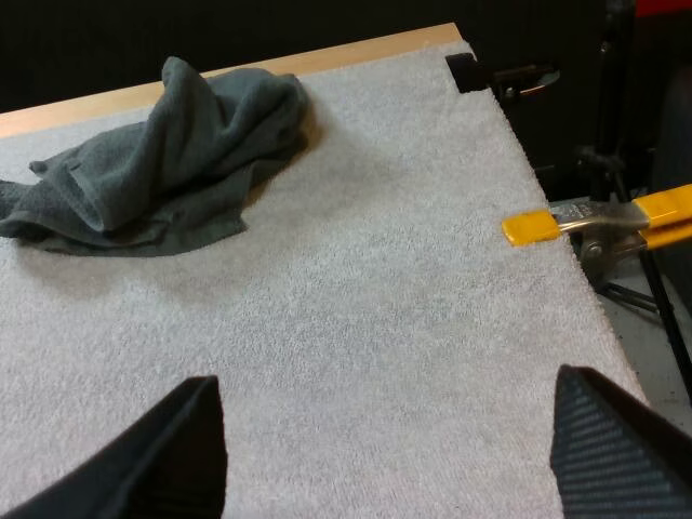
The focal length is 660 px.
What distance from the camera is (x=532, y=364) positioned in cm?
37.4

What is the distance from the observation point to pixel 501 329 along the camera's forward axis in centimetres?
39.4

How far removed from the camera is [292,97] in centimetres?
48.5

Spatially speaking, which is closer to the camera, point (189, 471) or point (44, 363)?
point (189, 471)

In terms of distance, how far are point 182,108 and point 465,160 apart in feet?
0.705

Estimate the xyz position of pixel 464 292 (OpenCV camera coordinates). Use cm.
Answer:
(7.0, 1.5, 41.9)

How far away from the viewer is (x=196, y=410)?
9.7cm

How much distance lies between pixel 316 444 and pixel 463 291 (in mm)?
137

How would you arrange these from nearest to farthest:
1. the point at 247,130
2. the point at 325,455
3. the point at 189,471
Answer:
the point at 189,471, the point at 325,455, the point at 247,130

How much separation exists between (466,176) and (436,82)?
0.454 ft

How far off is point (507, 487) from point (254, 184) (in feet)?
1.000

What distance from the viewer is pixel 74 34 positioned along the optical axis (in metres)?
0.819

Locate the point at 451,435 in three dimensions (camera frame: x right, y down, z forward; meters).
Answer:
(0.051, 0.088, 0.349)

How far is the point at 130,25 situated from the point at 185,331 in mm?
531

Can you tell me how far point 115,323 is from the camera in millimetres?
448

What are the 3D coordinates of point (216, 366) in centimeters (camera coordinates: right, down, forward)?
(-8.5, 6.0, 40.9)

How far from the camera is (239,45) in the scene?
82.0cm

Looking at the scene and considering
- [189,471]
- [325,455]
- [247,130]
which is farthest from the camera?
[247,130]

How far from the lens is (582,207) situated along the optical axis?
46.2 cm

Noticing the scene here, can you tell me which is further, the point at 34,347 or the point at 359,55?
the point at 359,55

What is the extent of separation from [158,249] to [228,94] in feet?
0.410

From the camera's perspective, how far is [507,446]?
34.1 cm

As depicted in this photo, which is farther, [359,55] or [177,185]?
[359,55]
